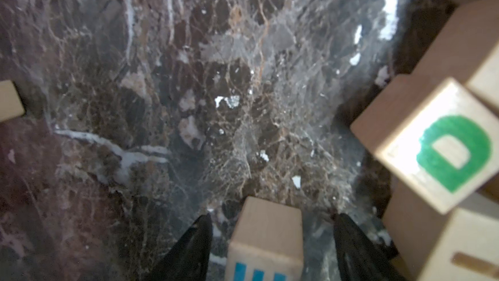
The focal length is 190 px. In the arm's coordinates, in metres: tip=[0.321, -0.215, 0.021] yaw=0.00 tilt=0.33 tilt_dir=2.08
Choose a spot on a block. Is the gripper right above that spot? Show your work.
Block: pixel (265, 241)
Going straight down, the gripper lands at: (270, 222)
Offset right in the image ≈ 0.000 m
Offset up in the image ≈ 0.006 m (as if seen from straight overhead; perspective puts the point's pixel below the landing spot)
Image right, in the arm's axes = (cos(yaw), sin(yaw)) = (cos(0.00), sin(0.00)) = (1.000, 0.000)
Image up, in the arm's axes = (-sin(yaw), cos(yaw)) = (0.000, 1.000)
Move = offset right × image right + offset up × image up = 0.000 × (1.000, 0.000) + 0.006 × (0.000, 1.000) = (0.000, 0.006) m
Target = tip + move = (0.321, -0.215) + (0.000, 0.006) = (0.321, -0.209) m
Distance to move = √(0.000² + 0.006²) = 0.006 m
Lined up (within 0.02 m)? 0.006 < 0.02, so yes
